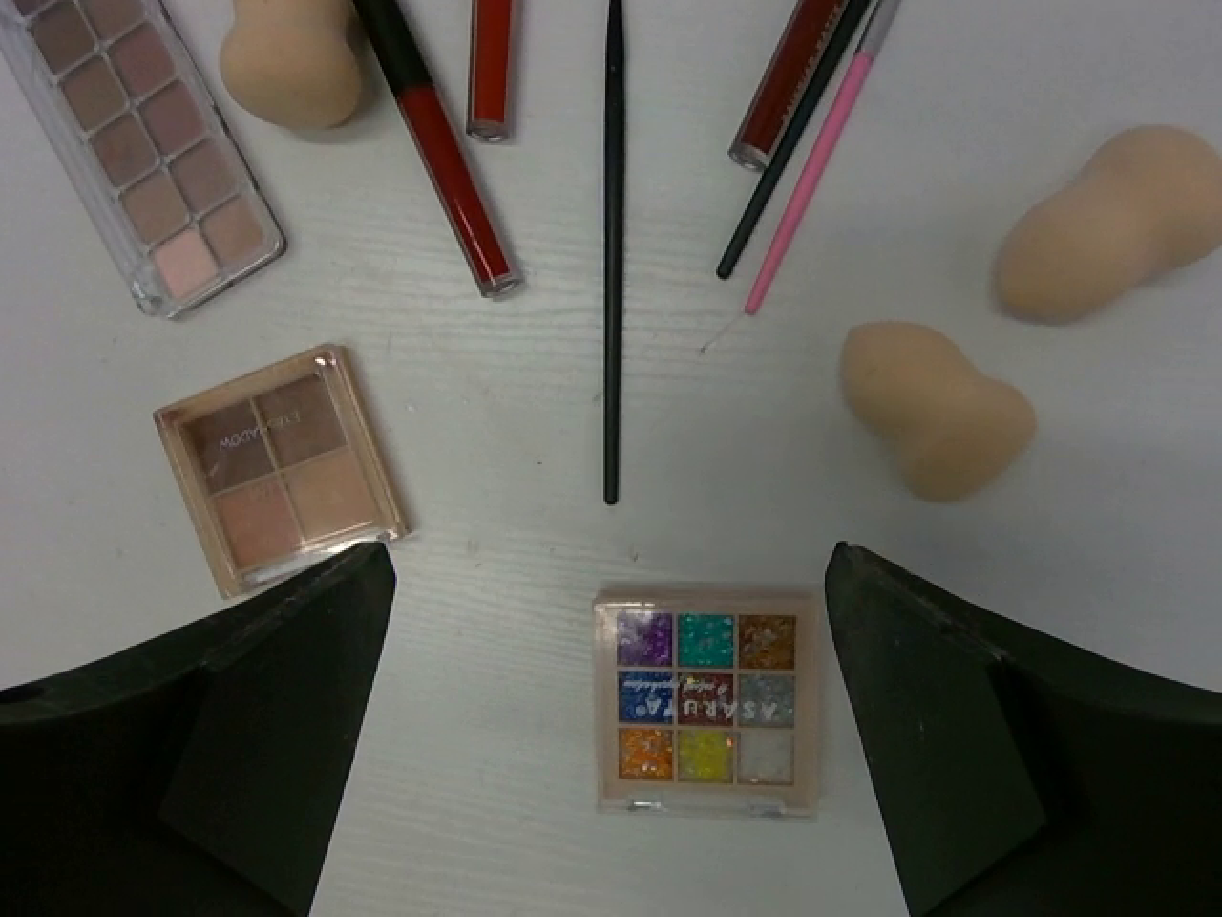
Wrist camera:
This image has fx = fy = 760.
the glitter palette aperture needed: 68 mm
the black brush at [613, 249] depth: 230 mm
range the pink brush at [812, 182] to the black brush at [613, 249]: 62 mm
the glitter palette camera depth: 238 mm
